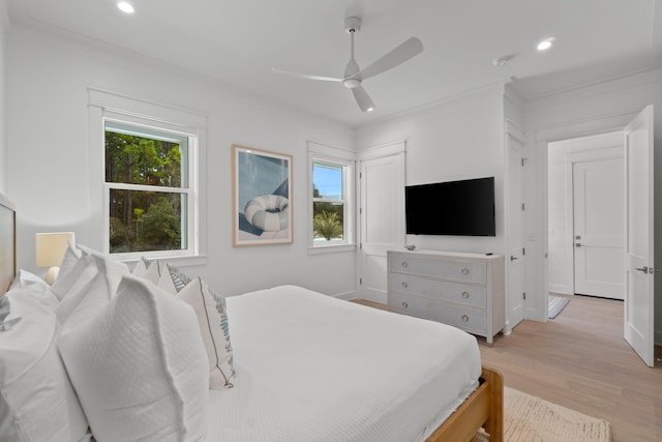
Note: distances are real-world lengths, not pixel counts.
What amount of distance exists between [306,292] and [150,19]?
2.38 meters

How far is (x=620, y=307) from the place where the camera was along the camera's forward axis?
165 inches

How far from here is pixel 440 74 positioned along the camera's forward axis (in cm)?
310

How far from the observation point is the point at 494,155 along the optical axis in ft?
11.0

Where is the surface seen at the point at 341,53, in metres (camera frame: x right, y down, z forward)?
(0.10, -1.48, 2.69)

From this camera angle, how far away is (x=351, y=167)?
4.82m

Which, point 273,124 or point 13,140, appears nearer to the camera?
point 13,140

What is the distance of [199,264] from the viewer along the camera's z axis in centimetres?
312

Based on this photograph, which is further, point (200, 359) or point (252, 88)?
point (252, 88)

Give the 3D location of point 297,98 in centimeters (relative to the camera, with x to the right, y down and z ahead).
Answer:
(-41, -149, 371)

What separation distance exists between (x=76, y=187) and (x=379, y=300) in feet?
12.3

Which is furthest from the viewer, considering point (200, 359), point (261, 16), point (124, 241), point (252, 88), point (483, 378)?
point (252, 88)

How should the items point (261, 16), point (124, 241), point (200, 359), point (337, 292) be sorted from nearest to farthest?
1. point (200, 359)
2. point (261, 16)
3. point (124, 241)
4. point (337, 292)

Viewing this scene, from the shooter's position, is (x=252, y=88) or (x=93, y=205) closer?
(x=93, y=205)

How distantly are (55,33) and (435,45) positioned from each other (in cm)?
304

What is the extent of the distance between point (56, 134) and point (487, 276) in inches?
156

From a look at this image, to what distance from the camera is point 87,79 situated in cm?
251

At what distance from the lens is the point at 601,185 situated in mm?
4746

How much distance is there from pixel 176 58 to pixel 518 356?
13.7ft

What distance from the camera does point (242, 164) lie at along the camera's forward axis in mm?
3506

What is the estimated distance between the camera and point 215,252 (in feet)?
10.7

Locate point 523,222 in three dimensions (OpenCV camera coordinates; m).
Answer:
(2.38, 0.01, 3.75)

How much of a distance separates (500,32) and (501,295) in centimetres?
246
